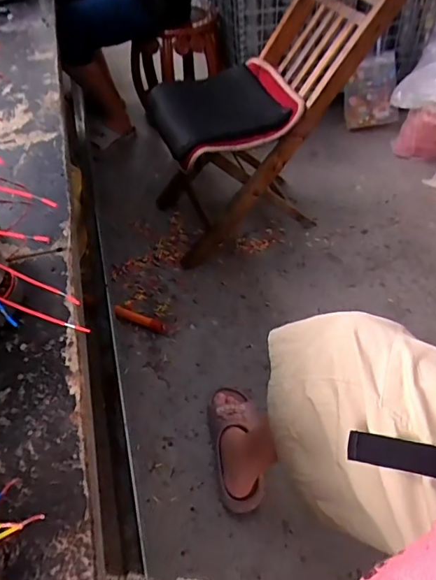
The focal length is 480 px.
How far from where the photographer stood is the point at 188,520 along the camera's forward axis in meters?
0.884

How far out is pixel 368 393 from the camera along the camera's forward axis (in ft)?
1.803

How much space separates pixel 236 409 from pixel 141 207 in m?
0.780

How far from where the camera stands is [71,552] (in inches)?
13.76

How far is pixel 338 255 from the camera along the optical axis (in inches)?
50.94

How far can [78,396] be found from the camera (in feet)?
1.450

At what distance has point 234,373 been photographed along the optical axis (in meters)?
1.093

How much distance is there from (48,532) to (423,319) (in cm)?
101.2

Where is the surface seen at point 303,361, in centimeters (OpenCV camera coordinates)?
(12.1, 10.2, 67.7)

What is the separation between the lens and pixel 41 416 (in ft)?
1.405

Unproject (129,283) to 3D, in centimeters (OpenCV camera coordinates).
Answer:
(-23.8, -1.8, 128.3)

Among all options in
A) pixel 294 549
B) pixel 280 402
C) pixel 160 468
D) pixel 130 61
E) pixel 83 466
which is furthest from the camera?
pixel 130 61

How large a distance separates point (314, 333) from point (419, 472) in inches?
9.24

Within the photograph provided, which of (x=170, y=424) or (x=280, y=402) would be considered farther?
(x=170, y=424)

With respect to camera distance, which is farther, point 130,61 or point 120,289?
point 130,61

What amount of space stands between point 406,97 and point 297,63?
1.101 feet

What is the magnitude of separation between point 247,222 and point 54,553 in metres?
1.092

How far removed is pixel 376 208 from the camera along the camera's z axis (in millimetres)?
1422

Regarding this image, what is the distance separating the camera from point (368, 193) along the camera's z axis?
4.871 feet

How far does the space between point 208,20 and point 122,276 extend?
0.998 meters

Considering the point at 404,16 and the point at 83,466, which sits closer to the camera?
the point at 83,466

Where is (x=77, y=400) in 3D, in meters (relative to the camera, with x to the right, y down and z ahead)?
(-0.128, 0.101, 0.439)

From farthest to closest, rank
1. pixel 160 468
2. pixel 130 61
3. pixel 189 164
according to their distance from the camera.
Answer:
1. pixel 130 61
2. pixel 189 164
3. pixel 160 468
